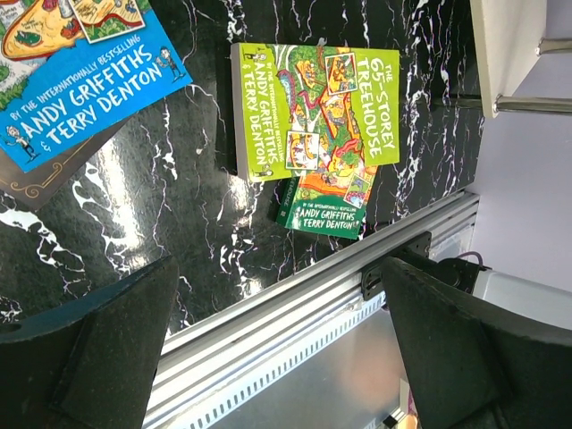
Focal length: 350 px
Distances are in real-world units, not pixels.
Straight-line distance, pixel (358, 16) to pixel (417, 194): 33.0 cm.
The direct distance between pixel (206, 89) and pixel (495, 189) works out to 70.5 cm.
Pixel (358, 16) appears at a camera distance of 41.9 cm.
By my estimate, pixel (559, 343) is 5.7 cm from the camera.
